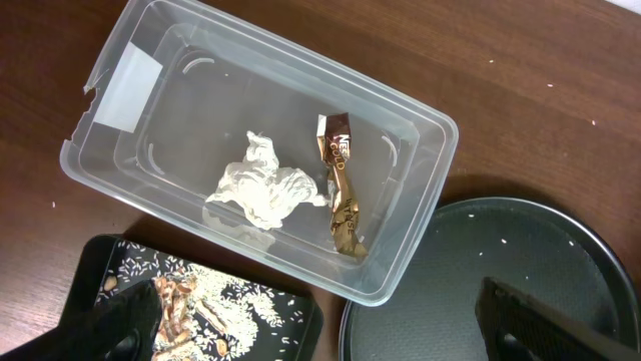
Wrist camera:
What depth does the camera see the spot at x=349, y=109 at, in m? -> Around 0.385m
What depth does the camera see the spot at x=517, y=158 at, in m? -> Around 0.399m
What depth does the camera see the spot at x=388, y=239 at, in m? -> Around 0.347m
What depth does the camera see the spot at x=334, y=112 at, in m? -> Around 0.385m
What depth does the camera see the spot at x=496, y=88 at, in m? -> Around 0.398m
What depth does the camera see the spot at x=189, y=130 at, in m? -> Around 0.382m
